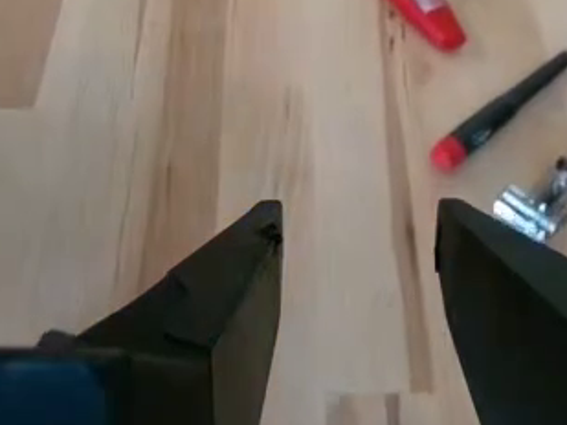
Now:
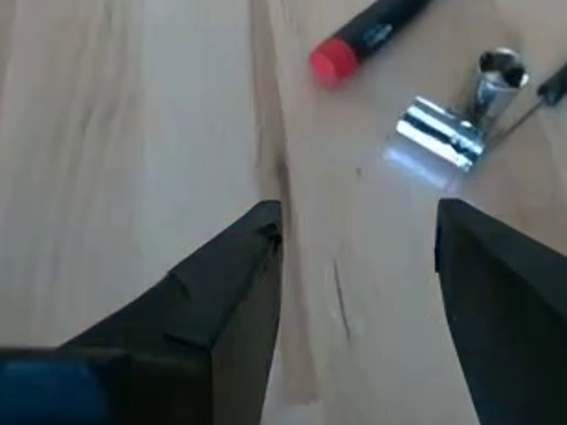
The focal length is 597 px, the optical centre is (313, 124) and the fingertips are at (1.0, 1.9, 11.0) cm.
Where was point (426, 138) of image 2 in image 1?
[514, 217]
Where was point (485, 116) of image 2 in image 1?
[557, 203]
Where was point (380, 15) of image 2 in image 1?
[483, 120]
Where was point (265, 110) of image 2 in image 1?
[396, 187]
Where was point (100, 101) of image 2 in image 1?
[284, 172]
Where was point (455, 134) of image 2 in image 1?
[535, 216]
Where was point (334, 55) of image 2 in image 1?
[449, 149]
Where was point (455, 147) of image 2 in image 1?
[535, 225]
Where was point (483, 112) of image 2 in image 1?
[556, 201]
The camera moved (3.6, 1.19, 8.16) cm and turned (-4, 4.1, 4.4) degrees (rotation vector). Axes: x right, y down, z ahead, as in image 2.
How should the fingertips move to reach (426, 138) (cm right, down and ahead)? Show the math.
Same point in image 1: (514, 217)
Lens distortion: small
Corrected for the turn = (514, 217) rotated by (4, -4.1, -4.4) degrees = (471, 160)
Shift in x = 471 - 426 = 45 px
Pixels from centre = 471 - 313 = 158 px
Depth = (focal length · move right - pixels from centre · move ahead) / shift = (597 · 3.6 - 158 · 8.16) / 45 = (2149.2 - 1289.28) / 45 = 859.92 / 45 = 19.1 cm
Right of the camera = (x - centre x) · depth / focal length = (426 - 313) · 19.1 / 597 = 3.6 cm
Down from the camera = (y - centre y) · depth / focal length = (138 - 124) · 19.1 / 597 = 0.4 cm
From the fingertips = (right, down, depth) - fingertips = (3.6, 0.4, 19.1) - (1.0, 1.9, 11.0) = (2.6, -1.5, 8.1) cm
Between the fingers? no
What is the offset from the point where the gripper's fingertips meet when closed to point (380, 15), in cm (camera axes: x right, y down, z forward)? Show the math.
Same point in image 1: (483, 120)
Lens distortion: small
Corrected for the turn = (483, 120) rotated by (4, -4.1, -4.4) degrees = (436, 67)
Shift in x = 436 - 380 = 56 px
Pixels from centre = 436 - 313 = 123 px
Depth = (focal length · move right - pixels from centre · move ahead) / shift = (597 · 3.6 - 123 · 8.16) / 56 = (2149.2 - 1003.68) / 56 = 1145.52 / 56 = 20.5 cm
Right of the camera = (x - centre x) · depth / focal length = (380 - 313) · 20.5 / 597 = 2.3 cm
Down from the camera = (y - centre y) · depth / focal length = (15 - 124) · 20.5 / 597 = -3.7 cm
From the fingertips = (right, down, depth) - fingertips = (2.3, -3.7, 20.5) - (1.0, 1.9, 11.0) = (1.3, -5.6, 9.5) cm
Between the fingers? no
